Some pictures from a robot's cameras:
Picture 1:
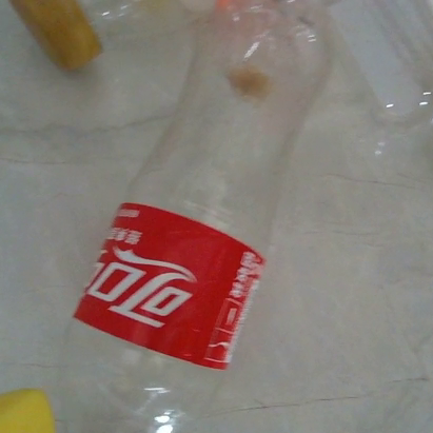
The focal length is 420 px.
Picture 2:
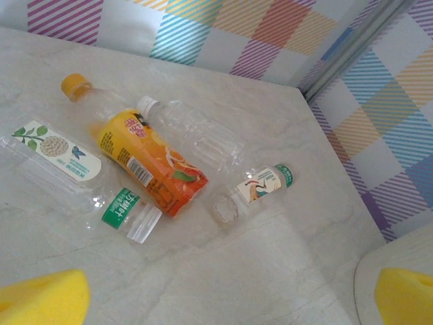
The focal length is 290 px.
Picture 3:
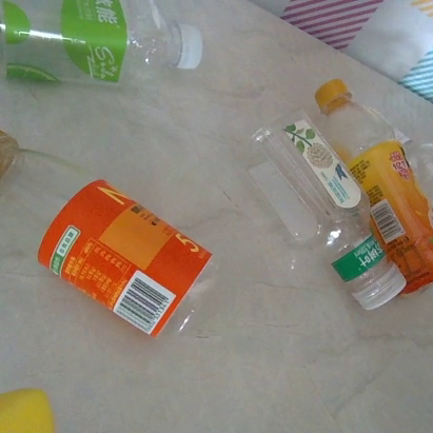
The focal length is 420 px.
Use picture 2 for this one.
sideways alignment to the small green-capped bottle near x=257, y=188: Right: 0.04 m
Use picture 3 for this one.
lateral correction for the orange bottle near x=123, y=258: Left
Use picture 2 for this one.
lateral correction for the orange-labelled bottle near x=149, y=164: Left
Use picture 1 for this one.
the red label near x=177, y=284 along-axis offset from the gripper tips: 0.05 m
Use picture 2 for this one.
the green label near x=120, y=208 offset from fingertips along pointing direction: 0.17 m
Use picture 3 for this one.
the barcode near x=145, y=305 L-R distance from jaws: Left: 0.06 m
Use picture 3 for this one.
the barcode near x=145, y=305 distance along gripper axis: 0.11 m
